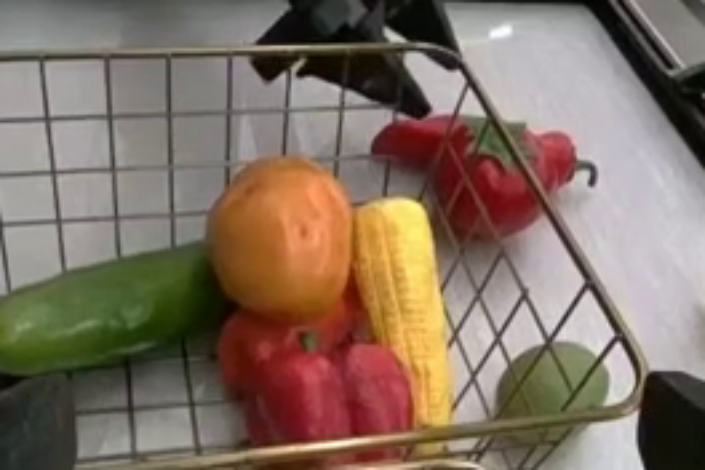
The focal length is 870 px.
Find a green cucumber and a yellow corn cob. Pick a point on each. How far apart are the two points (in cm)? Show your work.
Green cucumber: pixel (116, 311), depth ~ 39.0 cm
Yellow corn cob: pixel (393, 263), depth ~ 38.7 cm
Gap in the image plane ~ 12.6 cm
Depth gap = 39.0 - 38.7 = 0.3 cm
Straight-line distance = sqrt(gap in the image plane**2 + depth gap**2) = sqrt(12.6**2 + 0.3**2) = 12.6 cm
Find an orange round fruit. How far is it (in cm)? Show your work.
Location: (281, 209)
Edges: (280, 158), (280, 319)
Apparent size = 319 - 158 = 161 px
Physical size ~ 7.2 cm
Distance from the camera = focal length * physical size / apparent size = 870 * 7.2 / 161 = 38.9 cm
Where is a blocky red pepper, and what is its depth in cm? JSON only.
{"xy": [484, 190], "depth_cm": 47.0}
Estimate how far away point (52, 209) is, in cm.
49.1
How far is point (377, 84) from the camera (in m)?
0.480
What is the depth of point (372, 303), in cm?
38.2
